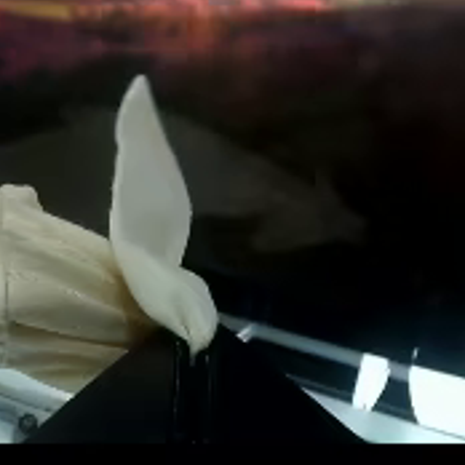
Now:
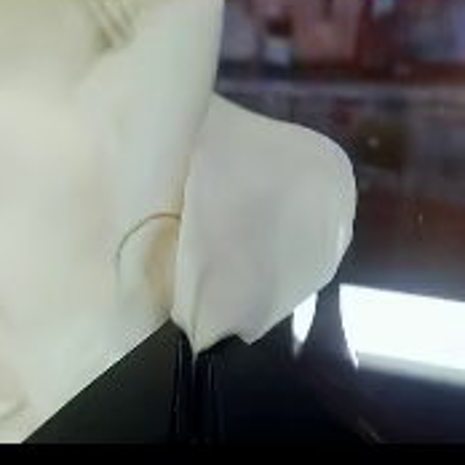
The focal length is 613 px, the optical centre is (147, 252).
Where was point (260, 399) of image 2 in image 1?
on the gripper
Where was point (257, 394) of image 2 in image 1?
on the gripper
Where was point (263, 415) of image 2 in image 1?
on the gripper
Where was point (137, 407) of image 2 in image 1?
on the gripper
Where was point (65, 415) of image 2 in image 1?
on the gripper
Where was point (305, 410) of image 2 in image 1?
on the gripper
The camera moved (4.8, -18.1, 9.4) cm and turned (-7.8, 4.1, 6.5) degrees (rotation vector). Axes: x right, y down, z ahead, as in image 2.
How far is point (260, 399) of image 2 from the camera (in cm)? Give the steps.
Same point in image 1: it moves with the camera, so can't triangulate
Depth by eye ≈ 12.0 cm
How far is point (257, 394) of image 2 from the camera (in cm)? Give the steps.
Same point in image 1: it moves with the camera, so can't triangulate
Depth by eye ≈ 12.2 cm
